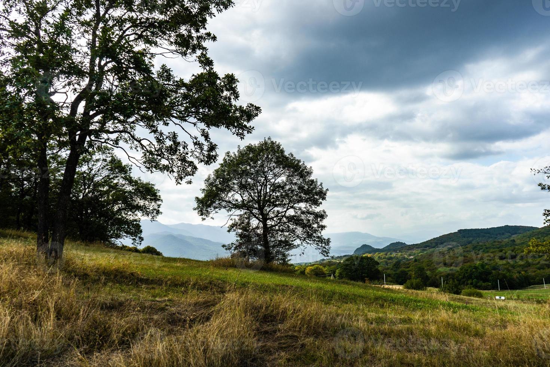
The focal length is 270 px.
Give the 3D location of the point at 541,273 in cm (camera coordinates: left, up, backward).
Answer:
(-7344, -2472, -7400)

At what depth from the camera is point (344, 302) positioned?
10219 millimetres

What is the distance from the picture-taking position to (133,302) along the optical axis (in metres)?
6.36

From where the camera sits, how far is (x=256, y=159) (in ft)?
85.2

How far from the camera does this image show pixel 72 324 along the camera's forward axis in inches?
187

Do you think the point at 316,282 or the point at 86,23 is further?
the point at 316,282

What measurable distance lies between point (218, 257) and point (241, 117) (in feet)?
46.7

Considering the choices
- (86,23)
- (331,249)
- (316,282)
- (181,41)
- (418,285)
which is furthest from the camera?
(418,285)

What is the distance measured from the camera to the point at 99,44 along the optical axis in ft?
27.4

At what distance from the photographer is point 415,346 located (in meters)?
5.34

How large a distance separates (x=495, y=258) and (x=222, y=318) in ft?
314

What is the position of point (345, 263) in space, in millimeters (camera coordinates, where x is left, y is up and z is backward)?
(-16033, -18148, -60656)

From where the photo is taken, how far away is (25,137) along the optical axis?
27.0ft

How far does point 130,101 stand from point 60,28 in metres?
3.04

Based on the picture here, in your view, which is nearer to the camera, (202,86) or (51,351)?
(51,351)

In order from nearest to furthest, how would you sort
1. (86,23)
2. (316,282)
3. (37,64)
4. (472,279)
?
(37,64), (86,23), (316,282), (472,279)

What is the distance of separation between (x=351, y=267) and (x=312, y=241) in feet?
122

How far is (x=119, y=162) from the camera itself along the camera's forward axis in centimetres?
3341

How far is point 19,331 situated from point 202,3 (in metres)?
11.6

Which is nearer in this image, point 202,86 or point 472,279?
point 202,86

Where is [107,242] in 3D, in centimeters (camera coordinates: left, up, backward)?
(1893, -669, -3027)

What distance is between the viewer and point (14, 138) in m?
8.66

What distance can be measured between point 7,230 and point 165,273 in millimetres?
18799
